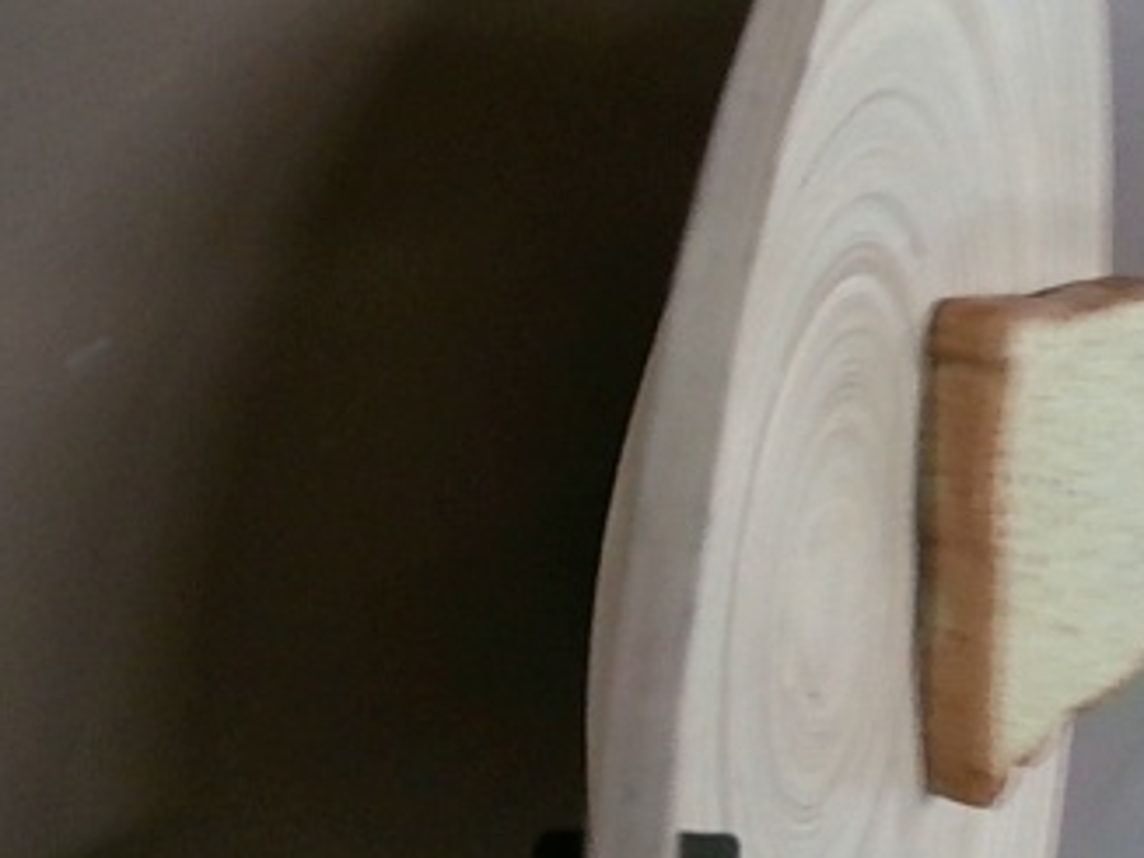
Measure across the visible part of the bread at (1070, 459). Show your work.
Actual size: about 9.5 cm
Opposite edges: (1051, 739), (1082, 285)
Size in the image = sqrt((1082 - 1051)^2 + (739 - 285)^2) = 455 px
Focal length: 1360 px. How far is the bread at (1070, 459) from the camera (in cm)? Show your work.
Depth = focal length * actual size / size in the image = 1360 * 9.5 / 455 = 28.4 cm
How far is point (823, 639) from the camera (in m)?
0.23
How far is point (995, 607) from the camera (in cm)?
25.6
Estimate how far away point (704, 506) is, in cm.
11.9
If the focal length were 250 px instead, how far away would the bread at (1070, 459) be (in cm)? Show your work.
Depth = focal length * actual size / size in the image = 250 * 9.5 / 455 = 5.2 cm
